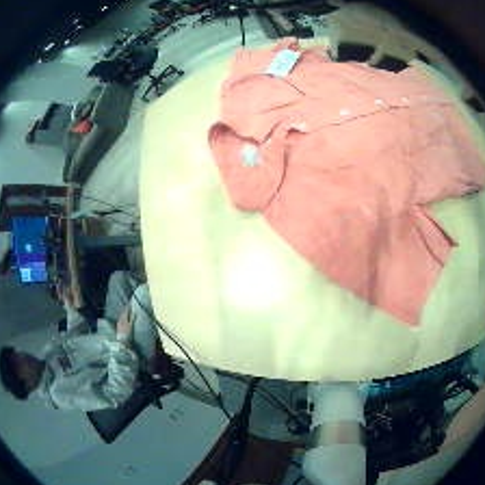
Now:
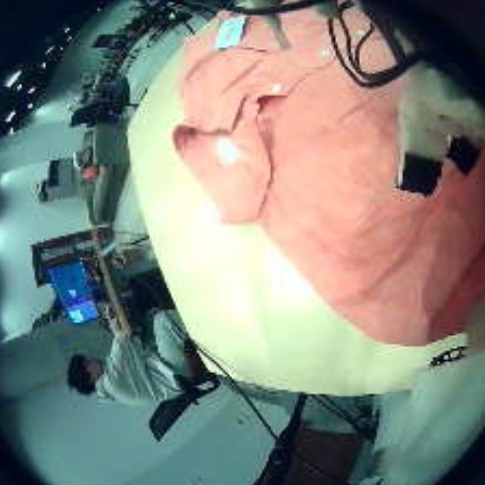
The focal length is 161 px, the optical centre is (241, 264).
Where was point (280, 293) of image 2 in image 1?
[257, 286]
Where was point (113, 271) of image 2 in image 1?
[77, 238]
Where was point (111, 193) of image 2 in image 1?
[92, 154]
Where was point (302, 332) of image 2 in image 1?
[267, 319]
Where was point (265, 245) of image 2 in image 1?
[255, 247]
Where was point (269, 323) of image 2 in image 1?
[241, 309]
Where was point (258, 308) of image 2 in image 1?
[235, 296]
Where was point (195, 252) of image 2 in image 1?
[189, 238]
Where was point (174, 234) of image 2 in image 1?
[170, 217]
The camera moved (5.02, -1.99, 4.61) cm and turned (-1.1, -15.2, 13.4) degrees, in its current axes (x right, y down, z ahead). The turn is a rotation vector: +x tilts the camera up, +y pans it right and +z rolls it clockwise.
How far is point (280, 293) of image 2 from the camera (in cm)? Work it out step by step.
Match in image 1: (257, 286)
Lens distortion: small
Without the rotation = (257, 286) rotated by (1.1, 15.2, -13.4) degrees = (307, 274)
Shift in x = 307 − 280 = 27 px
Pixels from centre = 307 − 241 = 66 px
Depth = (focal length × move right − pixels from centre × move ahead) / shift = (161 × 5.02 − 66 × 4.61) / 27 = (808.22 − 304.26) / 27 = 503.96 / 27 = 18.7 cm
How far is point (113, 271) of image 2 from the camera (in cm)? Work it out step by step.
Match in image 1: (77, 238)
Lens distortion: too large to triangulate
Depth by eye ≈ 85.8 cm
